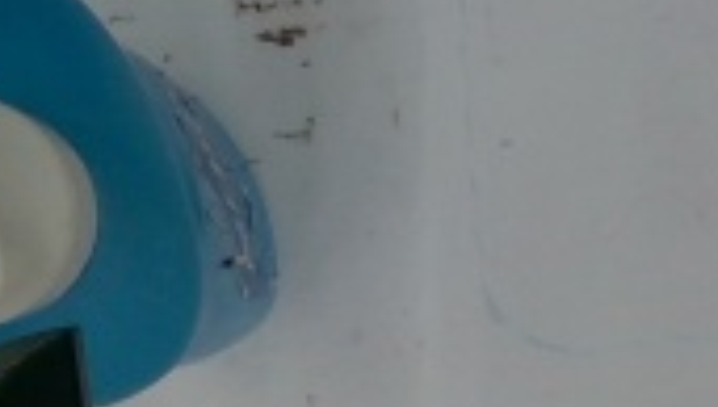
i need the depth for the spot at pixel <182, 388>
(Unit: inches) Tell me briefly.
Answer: The spot at pixel <182, 388> sits 12.4 in from the camera.
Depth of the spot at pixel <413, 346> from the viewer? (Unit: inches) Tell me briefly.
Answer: The depth of the spot at pixel <413, 346> is 12.5 in.
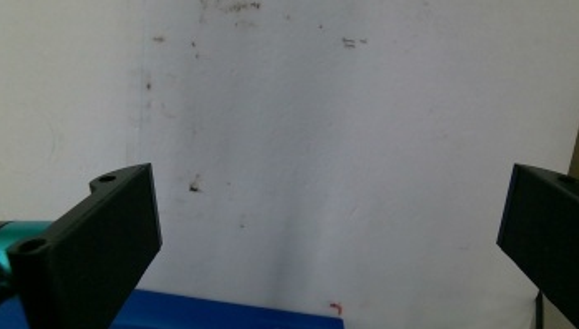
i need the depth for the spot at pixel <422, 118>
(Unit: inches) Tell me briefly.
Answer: The spot at pixel <422, 118> sits 9.5 in from the camera.
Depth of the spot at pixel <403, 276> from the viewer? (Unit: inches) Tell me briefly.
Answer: The depth of the spot at pixel <403, 276> is 10.2 in.
